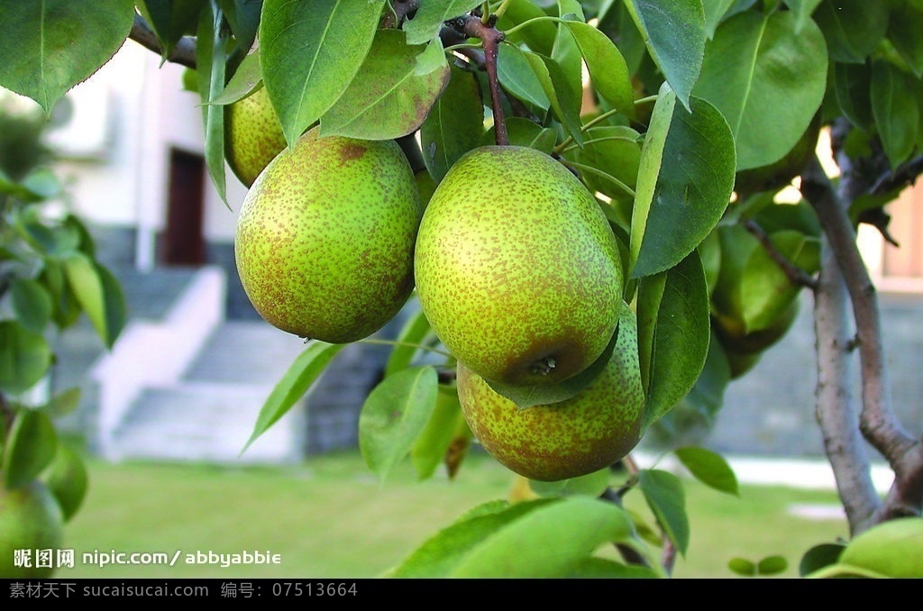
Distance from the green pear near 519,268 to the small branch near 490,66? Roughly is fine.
Roughly 8 cm in a straight line.

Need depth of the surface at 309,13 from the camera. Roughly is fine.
About 52 cm from the camera.

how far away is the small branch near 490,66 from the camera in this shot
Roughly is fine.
It's roughly 54 cm from the lens.

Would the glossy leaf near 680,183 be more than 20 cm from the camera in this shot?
Yes.

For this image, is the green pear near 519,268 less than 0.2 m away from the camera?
No.

